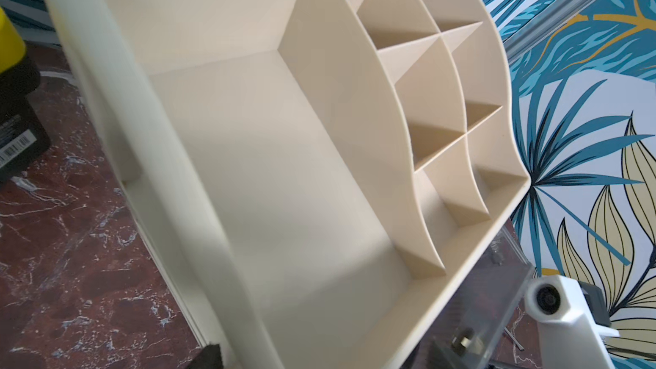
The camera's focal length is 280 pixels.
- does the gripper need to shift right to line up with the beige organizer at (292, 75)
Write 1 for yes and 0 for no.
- 0
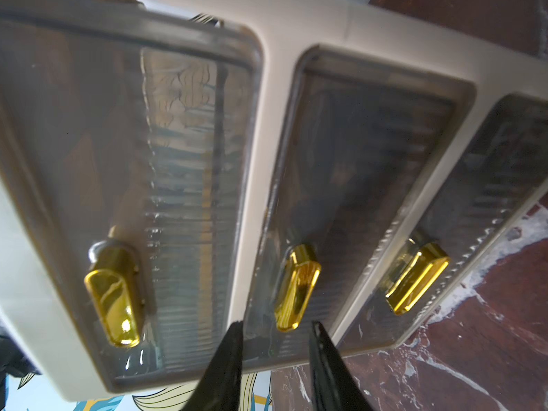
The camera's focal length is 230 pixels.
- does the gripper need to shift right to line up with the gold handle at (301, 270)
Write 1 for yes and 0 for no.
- 1
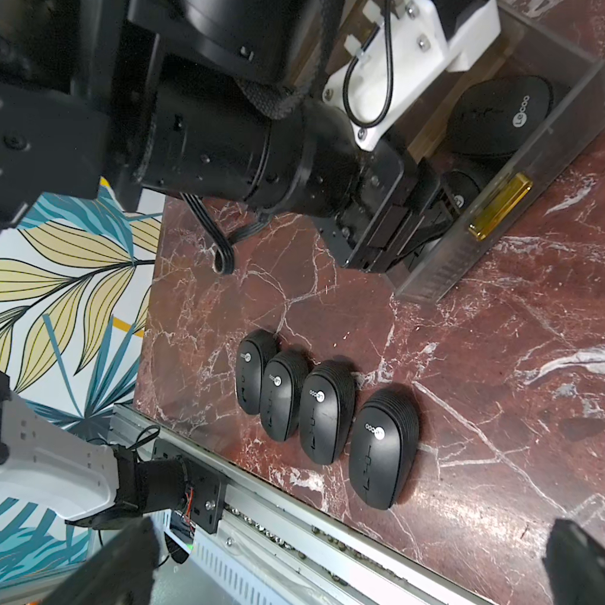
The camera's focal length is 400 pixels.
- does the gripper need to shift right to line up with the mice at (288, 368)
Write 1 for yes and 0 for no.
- 0
